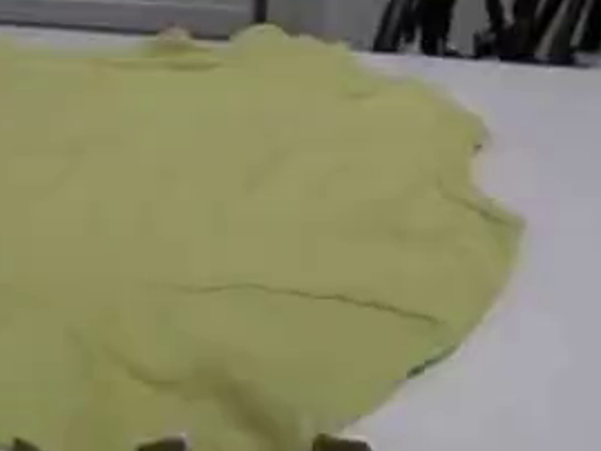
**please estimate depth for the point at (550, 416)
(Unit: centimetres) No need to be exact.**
approximately 29 cm

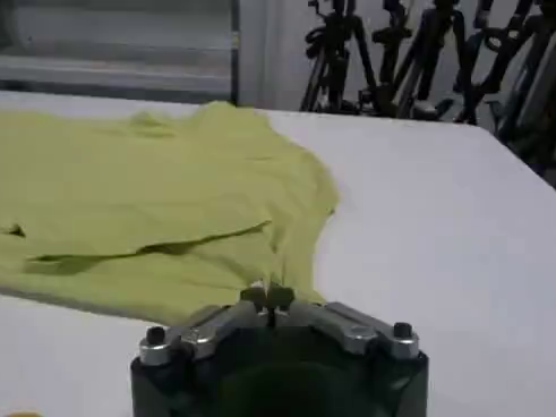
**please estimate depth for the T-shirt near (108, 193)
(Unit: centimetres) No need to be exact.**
approximately 34 cm

